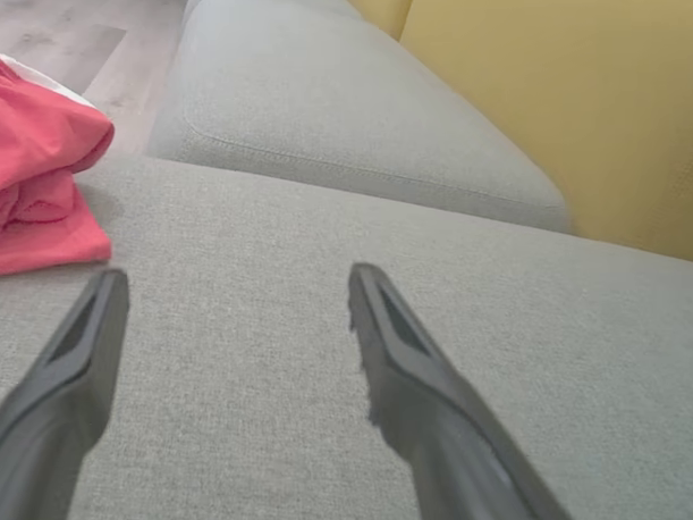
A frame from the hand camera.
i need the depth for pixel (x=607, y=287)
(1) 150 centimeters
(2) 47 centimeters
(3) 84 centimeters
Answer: (2)
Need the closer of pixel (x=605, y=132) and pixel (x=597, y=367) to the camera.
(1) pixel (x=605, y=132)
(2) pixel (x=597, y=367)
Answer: (2)
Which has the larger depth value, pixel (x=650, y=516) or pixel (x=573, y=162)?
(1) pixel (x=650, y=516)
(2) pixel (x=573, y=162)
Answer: (2)
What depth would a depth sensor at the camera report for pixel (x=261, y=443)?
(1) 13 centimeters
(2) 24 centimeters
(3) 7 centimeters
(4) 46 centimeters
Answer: (2)
